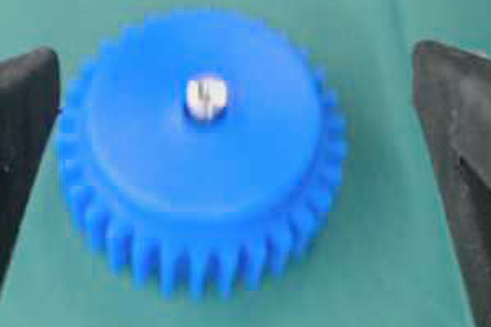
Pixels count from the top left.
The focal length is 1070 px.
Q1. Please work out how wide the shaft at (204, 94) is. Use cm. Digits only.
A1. 1.3

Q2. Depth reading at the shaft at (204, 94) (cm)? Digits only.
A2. 32.1

